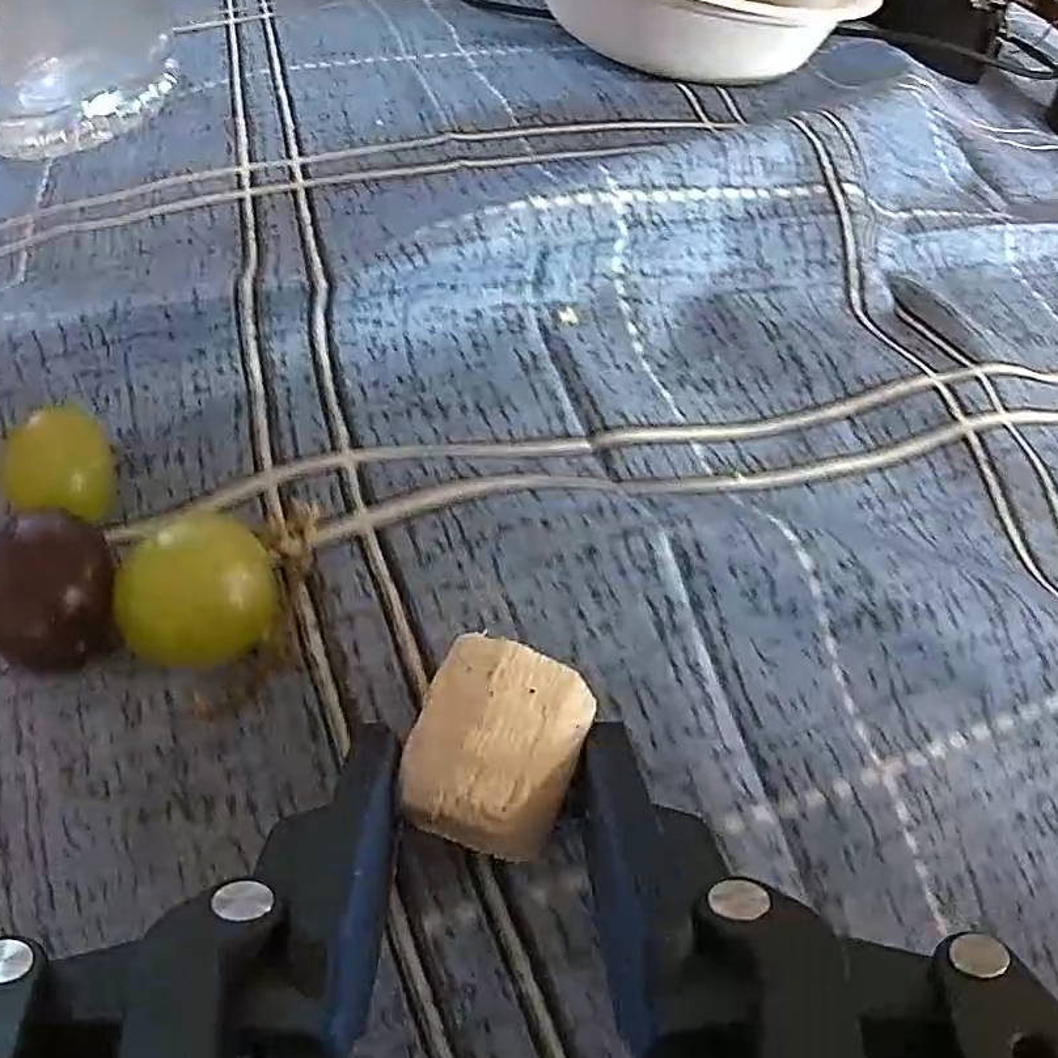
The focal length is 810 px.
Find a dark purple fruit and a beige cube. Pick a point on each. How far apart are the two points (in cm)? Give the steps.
Dark purple fruit: at (43, 587), depth ≈ 11.9 cm
Beige cube: at (495, 741), depth ≈ 10.9 cm
Difference across the image ≈ 7.7 cm
Depth difference = 11.9 − 10.9 = 1.0 cm
Distance = √(difference across the image² + depth difference²) = √(7.7² + 1.0²) = 7.8 cm
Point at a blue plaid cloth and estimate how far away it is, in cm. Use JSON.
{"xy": [989, 534], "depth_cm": 15.5}
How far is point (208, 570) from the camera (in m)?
0.124
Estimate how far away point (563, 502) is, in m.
0.154
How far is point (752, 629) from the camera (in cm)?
14.1
